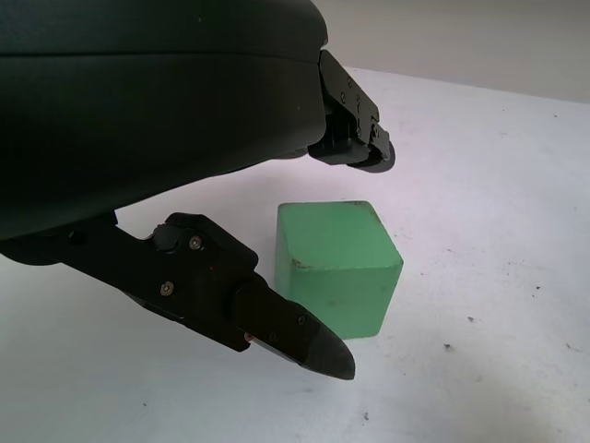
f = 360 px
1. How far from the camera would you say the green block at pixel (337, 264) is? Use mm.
137 mm.
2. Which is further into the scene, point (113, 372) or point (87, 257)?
Point (113, 372).
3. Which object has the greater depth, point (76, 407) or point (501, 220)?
Point (501, 220).
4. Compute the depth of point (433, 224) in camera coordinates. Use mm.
248 mm.
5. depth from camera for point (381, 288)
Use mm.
150 mm.
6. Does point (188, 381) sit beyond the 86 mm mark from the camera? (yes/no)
Yes.
